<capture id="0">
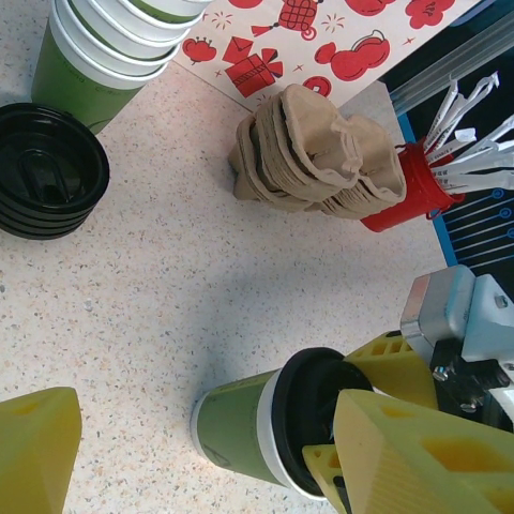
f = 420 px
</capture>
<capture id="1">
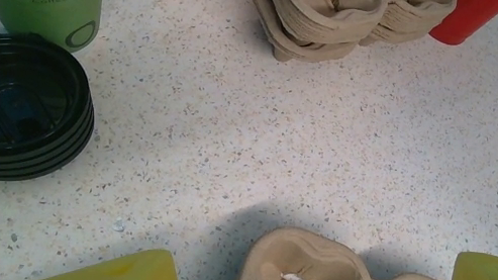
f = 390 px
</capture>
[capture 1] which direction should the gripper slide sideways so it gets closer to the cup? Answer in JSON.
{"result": "left"}
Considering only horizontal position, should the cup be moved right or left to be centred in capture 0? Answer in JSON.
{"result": "right"}
